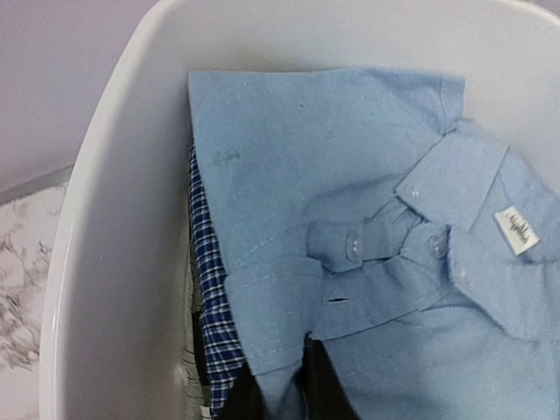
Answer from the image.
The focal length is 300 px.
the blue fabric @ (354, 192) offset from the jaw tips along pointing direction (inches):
3.1
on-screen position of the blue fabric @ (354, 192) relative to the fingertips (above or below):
above
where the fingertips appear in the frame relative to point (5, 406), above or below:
above
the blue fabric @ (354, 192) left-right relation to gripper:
right
